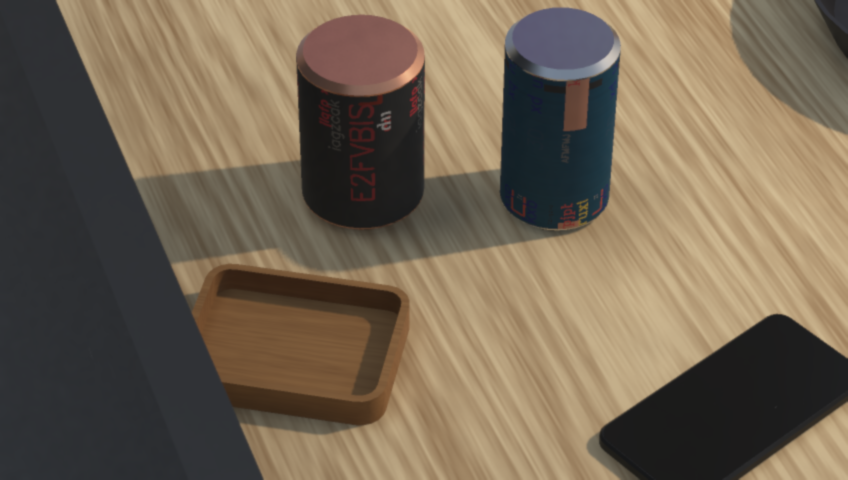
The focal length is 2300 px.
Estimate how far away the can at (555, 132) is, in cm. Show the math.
Actual span ~ 13.2 cm
Edge pixels: (549, 229), (565, 8)
Apparent span = sqrt((565 - 549)**2 + (229 - 8)**2) = 222 px
Distance = focal length * actual span / apparent span = 2300 * 13.2 / 222 = 136.8 cm
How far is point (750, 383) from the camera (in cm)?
126.9
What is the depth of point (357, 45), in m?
1.325
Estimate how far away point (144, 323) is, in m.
0.697
